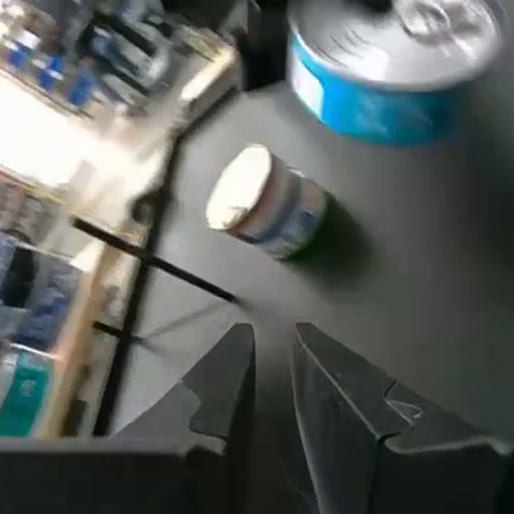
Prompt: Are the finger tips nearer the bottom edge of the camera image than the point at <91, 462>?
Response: No.

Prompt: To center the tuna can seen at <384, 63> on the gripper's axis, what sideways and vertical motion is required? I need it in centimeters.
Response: Getting the TCP in line with the tuna can seen at <384, 63> takes 5.2 centimeters right and 6.7 centimeters up.

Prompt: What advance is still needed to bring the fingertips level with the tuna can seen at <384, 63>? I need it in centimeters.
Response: The remaining forward travel before the fingers are even with the tuna can seen at <384, 63> is 10.7 centimeters.

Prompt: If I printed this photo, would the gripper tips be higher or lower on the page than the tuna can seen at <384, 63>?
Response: In the photo, the gripper tips appear lower than the tuna can seen at <384, 63>.

